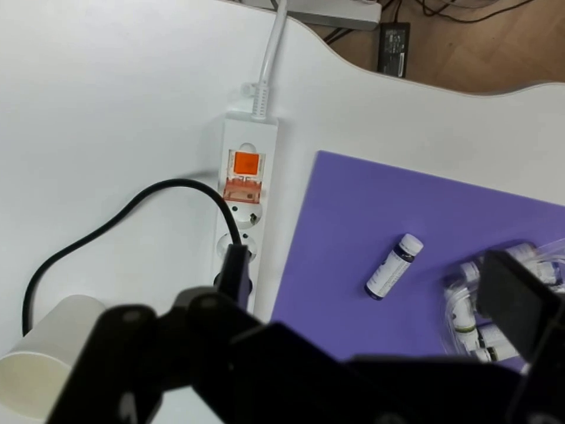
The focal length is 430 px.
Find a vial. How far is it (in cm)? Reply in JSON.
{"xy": [392, 267], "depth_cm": 46.5}
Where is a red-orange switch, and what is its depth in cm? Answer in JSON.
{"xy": [246, 164], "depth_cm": 39.5}
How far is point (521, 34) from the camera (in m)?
1.11
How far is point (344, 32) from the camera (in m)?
1.12
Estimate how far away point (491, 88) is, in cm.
116.0
